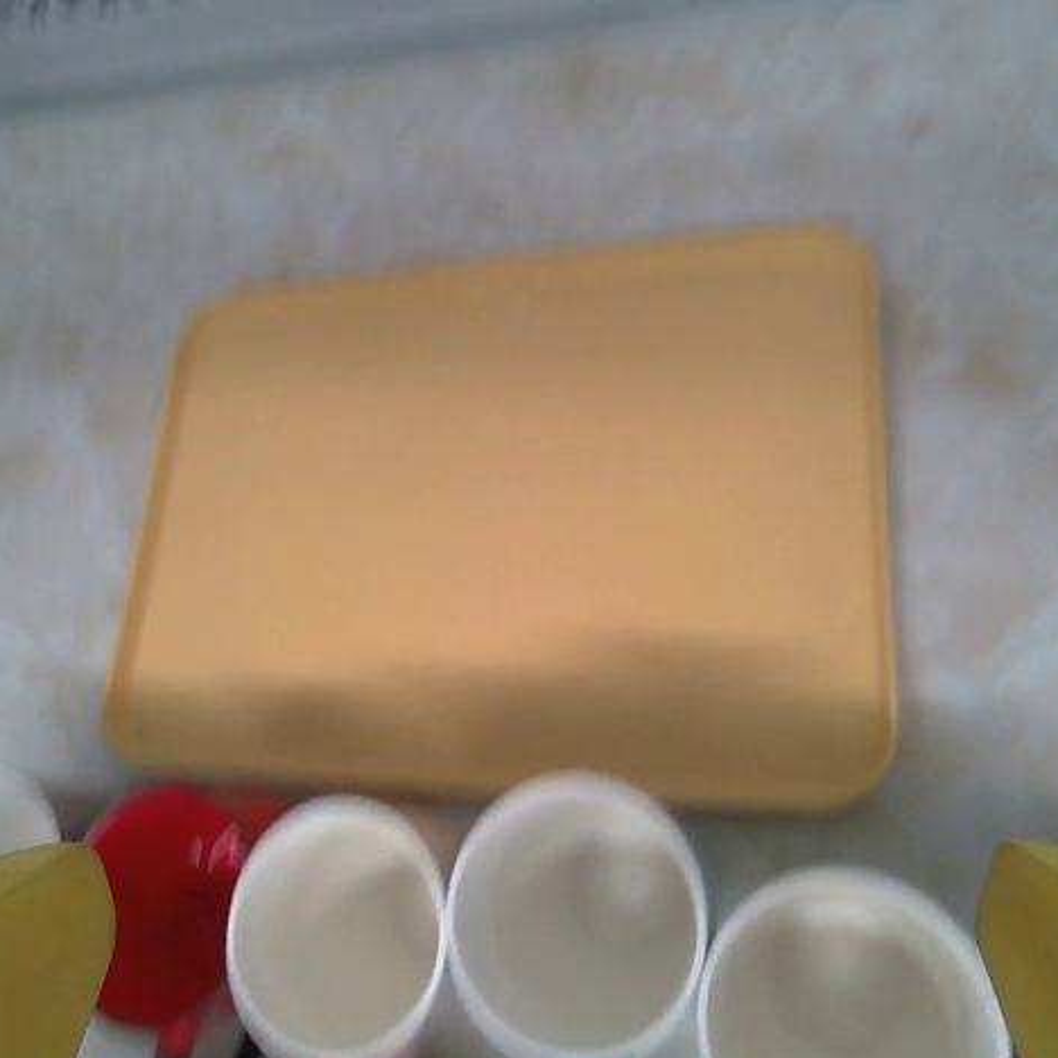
**I'm trying to figure out if the tan board at (503, 521) or the white mug at (577, 898) is closer to the camera. Which?
A: the white mug B: the tan board**
A: the white mug

**Using depth, how far is the tan board at (503, 521) from the white mug at (577, 898)?
A: 8 cm B: 17 cm**
B: 17 cm

**Can the hand, opened 20 cm, get around the tan board at (503, 521)?
A: No B: Yes**
A: No

